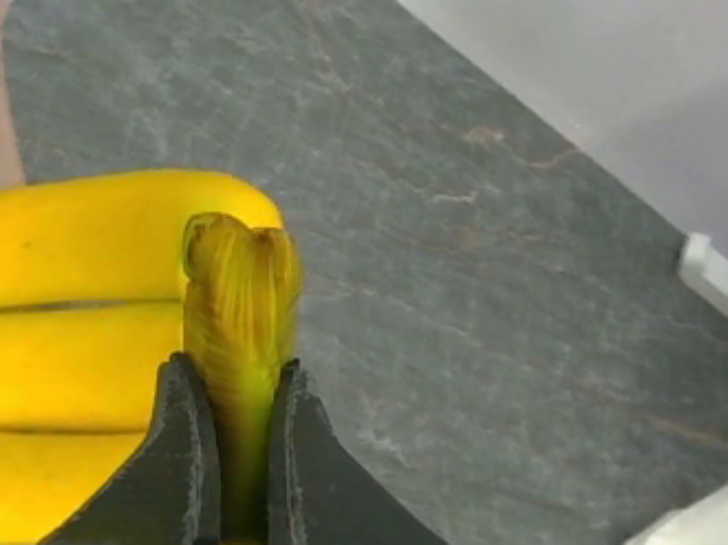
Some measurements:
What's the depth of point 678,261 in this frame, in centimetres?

~69.7 centimetres

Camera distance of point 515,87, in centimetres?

~67.1 centimetres

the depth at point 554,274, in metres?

~0.629 metres

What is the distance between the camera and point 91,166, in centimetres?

~47.7 centimetres

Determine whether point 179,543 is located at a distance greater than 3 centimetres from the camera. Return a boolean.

True

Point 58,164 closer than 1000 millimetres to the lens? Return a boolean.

True

